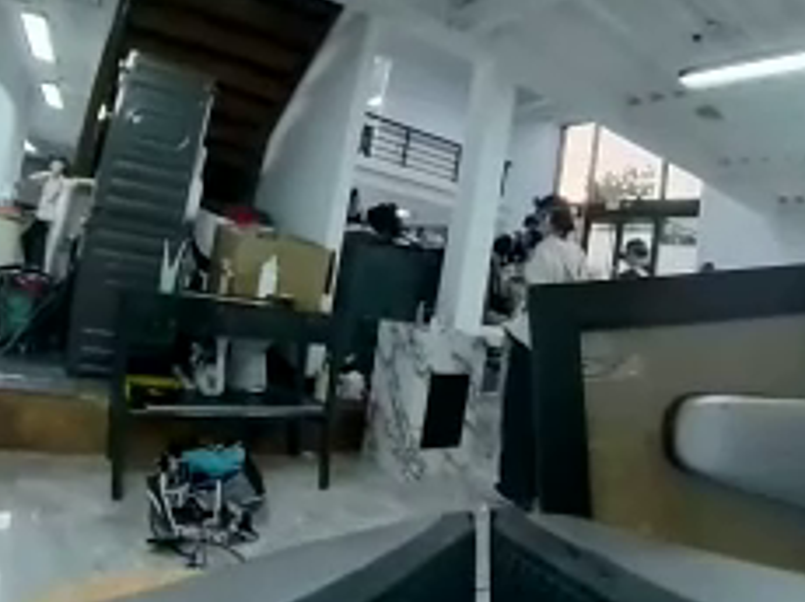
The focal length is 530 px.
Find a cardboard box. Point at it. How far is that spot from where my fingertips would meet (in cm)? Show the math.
Where the fingertips would meet: pixel (516, 504), depth ≈ 11.0 cm
Cardboard box: pixel (239, 253), depth ≈ 246.4 cm
Ahead = object depth − fingertip depth = 246.4 − 11.0 = 235.4 cm
Right of the fingertips ≈ -118.3 cm
Down from the fingertips ≈ -9.0 cm
Distance = √(ahead² + right² + down²) = √(235.4² + (-118.3)² + (-9.0)²) = 263.6 cm
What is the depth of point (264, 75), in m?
3.50
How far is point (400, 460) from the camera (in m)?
2.62
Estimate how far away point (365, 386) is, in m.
3.01
